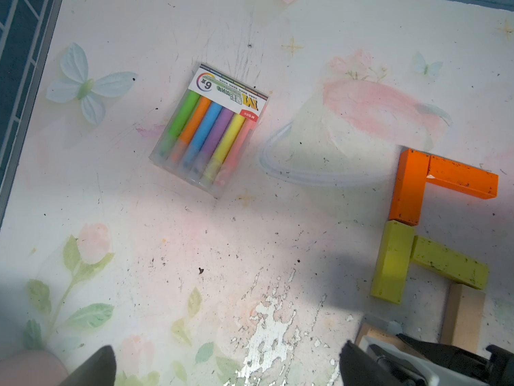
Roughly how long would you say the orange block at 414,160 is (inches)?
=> Roughly 3.6 inches
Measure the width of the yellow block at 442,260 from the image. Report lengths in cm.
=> Roughly 3.3 centimetres
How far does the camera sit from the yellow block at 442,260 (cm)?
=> Roughly 27.5 centimetres
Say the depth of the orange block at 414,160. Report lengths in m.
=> Roughly 0.293 metres
